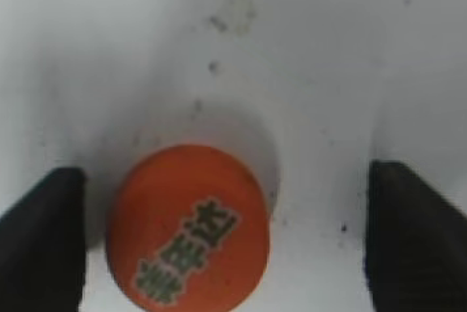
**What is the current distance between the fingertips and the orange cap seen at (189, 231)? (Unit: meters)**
about 0.020 meters

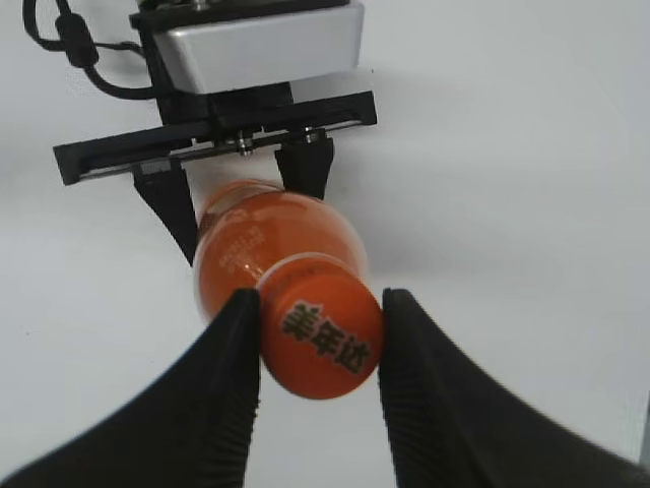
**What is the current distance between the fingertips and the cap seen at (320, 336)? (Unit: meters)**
about 0.015 meters

